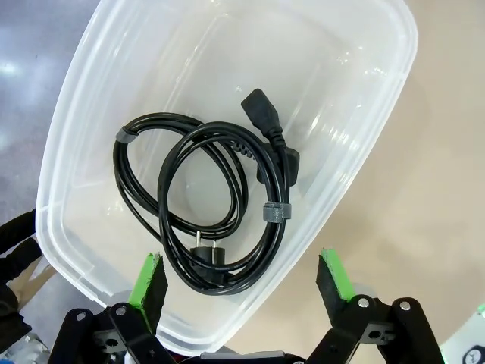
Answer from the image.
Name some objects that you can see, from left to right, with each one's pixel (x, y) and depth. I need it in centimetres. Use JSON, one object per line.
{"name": "black power cable", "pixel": [222, 141], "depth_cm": 24.4}
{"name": "clear plastic bin", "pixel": [333, 72], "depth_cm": 23.5}

